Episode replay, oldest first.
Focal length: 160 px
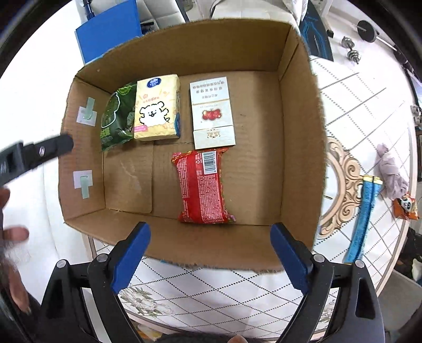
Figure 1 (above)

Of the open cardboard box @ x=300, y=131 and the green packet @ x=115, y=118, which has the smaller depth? It looks like the open cardboard box is nearer.
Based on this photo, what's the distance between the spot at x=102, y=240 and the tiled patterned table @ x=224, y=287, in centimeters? About 22.5 centimetres.
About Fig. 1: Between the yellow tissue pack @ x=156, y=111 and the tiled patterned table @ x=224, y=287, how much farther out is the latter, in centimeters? 5.5 centimetres, approximately.
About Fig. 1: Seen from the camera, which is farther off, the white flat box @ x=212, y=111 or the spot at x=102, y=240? Looks like the white flat box @ x=212, y=111.
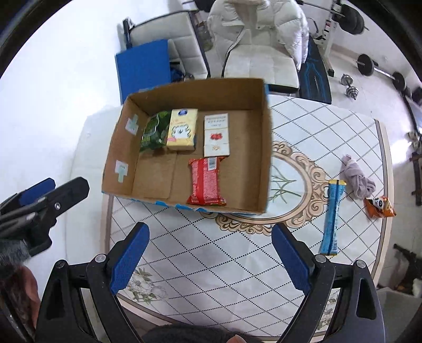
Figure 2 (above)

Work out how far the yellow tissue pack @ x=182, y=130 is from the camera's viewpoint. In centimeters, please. I'd estimate 34.7 centimetres.
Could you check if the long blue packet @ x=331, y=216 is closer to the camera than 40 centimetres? yes
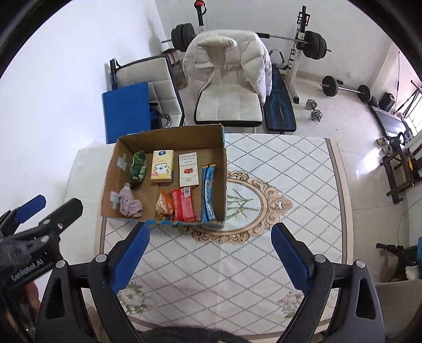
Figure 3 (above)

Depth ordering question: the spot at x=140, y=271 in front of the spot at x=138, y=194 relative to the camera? yes
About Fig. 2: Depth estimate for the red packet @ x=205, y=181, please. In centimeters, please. It's about 32.6 centimetres away.
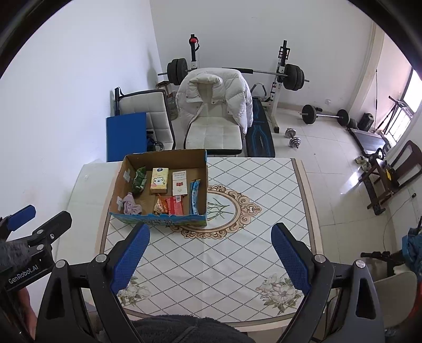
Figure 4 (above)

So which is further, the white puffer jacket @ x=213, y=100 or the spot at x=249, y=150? The spot at x=249, y=150 is more distant.
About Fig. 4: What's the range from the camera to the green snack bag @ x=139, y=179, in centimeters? About 59.4 centimetres from the camera.
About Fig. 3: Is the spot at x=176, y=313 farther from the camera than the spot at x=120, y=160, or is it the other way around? The spot at x=120, y=160 is deeper.
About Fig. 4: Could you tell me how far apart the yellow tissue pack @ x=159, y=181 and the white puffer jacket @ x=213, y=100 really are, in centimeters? Approximately 90.7 centimetres.
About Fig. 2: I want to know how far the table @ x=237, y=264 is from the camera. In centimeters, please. Maybe 31.6 centimetres.
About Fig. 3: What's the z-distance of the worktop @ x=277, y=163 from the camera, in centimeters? 47.3 centimetres from the camera.
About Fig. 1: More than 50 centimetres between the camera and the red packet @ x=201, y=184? no
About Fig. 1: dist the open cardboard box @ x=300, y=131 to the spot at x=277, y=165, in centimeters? I get 7.1 centimetres.
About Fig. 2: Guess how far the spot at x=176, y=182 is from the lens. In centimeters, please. I'd say 37.6 centimetres.
